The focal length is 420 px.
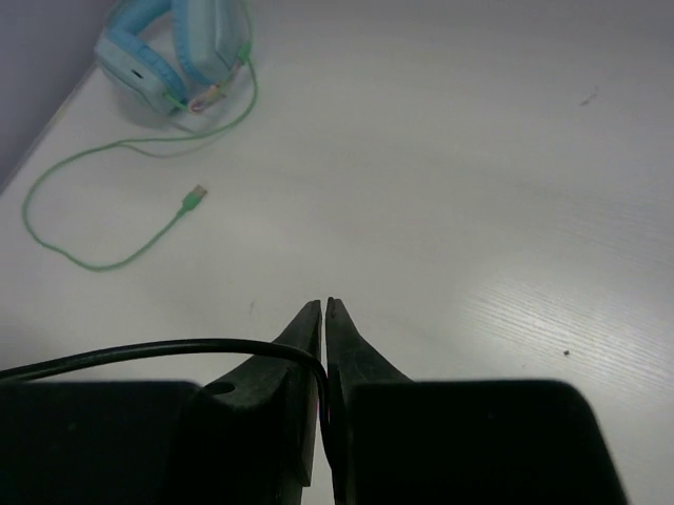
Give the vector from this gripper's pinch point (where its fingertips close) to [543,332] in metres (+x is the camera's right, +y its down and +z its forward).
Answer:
(0.170, 0.043, 0.183)

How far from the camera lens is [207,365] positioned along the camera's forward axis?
395 millimetres

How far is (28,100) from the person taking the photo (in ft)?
1.999

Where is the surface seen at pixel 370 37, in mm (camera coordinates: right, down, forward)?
(37, -263, 497)

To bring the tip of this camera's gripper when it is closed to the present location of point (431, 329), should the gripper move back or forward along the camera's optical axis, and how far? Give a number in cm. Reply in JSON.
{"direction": "forward", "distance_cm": 20.6}

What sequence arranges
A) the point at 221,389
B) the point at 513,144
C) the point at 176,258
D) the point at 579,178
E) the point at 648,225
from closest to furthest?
the point at 221,389
the point at 648,225
the point at 579,178
the point at 513,144
the point at 176,258

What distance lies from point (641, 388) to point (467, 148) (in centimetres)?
25.0

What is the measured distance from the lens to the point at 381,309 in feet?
1.223

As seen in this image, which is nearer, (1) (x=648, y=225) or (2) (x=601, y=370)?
(2) (x=601, y=370)

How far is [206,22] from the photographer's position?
46.3cm

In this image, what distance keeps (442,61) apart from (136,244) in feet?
1.312

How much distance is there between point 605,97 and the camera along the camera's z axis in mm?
394

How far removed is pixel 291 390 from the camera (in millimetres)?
75

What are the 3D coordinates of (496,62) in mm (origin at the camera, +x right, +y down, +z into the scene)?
(168, -206, 439)

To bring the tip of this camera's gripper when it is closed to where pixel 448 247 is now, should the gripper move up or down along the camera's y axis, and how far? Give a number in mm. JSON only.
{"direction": "up", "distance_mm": 26}

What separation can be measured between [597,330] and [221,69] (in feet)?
1.538

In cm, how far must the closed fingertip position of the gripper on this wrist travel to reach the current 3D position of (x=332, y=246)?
26.0

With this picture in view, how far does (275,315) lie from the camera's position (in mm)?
397

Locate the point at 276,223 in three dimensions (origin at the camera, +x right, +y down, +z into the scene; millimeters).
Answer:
(-65, -33, 434)

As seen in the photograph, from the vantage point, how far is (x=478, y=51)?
1.476 feet

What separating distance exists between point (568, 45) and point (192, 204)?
1.424 ft

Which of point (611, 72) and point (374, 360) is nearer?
point (374, 360)

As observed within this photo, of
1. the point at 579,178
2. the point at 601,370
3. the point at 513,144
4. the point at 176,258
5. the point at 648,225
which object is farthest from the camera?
the point at 176,258

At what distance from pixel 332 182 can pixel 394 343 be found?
7.03 inches

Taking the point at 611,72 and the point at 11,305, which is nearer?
the point at 611,72

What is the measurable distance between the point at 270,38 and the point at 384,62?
169mm

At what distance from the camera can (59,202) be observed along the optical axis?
525 millimetres
